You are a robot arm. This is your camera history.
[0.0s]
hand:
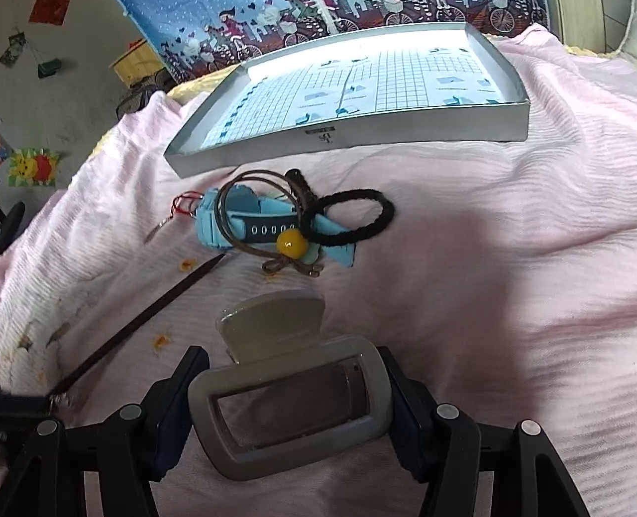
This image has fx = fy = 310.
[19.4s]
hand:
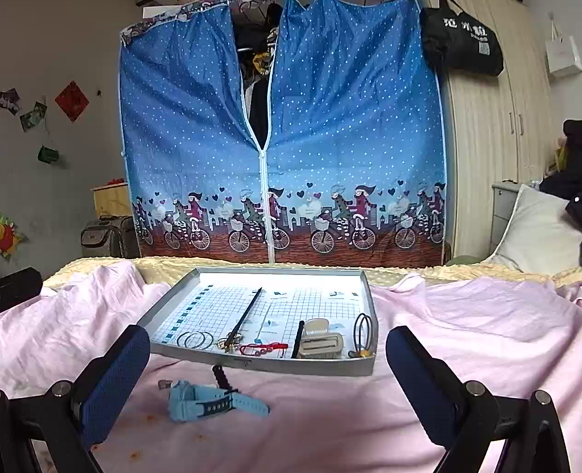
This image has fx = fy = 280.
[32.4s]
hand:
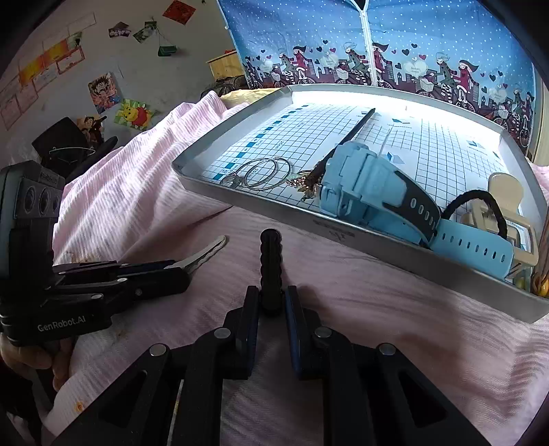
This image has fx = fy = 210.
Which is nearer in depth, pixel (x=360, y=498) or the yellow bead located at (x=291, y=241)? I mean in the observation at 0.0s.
Pixel (x=360, y=498).

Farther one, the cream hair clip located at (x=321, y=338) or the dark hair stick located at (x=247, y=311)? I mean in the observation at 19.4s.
The dark hair stick.

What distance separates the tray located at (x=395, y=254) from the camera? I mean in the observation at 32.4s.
3.6 inches.

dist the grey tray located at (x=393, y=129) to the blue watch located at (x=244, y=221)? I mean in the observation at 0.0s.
5.0 inches.

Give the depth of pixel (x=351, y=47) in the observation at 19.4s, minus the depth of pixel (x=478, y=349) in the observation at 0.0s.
32.9 inches.

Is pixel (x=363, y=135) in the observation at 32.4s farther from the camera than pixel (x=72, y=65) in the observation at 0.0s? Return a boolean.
False

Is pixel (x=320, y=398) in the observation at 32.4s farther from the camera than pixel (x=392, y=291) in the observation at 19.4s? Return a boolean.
False

